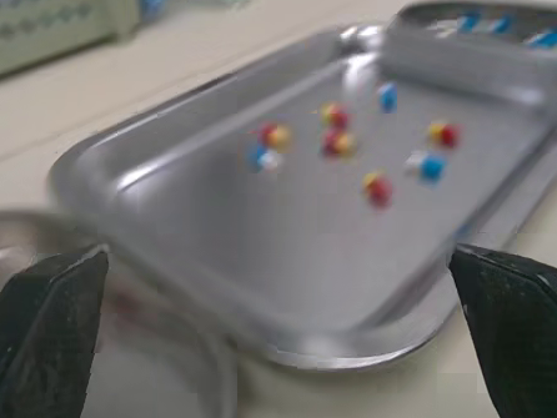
Query: How far is it from the spot at x=423, y=194 over to the spot at x=124, y=359 (meters)?
Result: 0.17 m.
Query: How far is it from the spot at x=50, y=24 over to the spot at x=369, y=391 (meters)?
Result: 0.41 m.
Query: How far is it from the spot at x=414, y=275 over to the spot at x=13, y=317 (meters)?
Result: 0.17 m.
Query: Is it the spot at x=13, y=317 or the spot at x=124, y=359 that's closer to the camera?
Result: The spot at x=13, y=317.
Query: What is the depth value of the spot at x=423, y=194 (meters)?
Result: 0.26 m.
Query: Depth to the spot at x=329, y=171, please. Report lengths in meters.
Result: 0.28 m.
Query: What distance separates the spot at x=369, y=391 from the camera (meters)?
Result: 0.17 m.
Query: Please report the distance between the lens and the spot at x=414, y=275. Report lengths in meters.
Result: 0.21 m.
